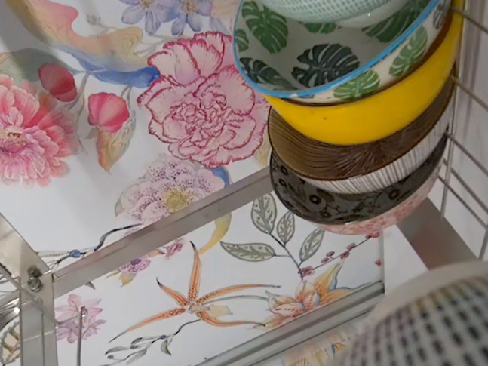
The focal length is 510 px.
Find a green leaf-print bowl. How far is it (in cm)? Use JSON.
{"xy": [308, 63], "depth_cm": 29.7}
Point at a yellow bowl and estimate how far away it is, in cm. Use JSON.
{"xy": [368, 120], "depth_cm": 25.2}
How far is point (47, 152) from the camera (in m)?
0.479
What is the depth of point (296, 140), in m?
0.306
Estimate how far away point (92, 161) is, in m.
0.503
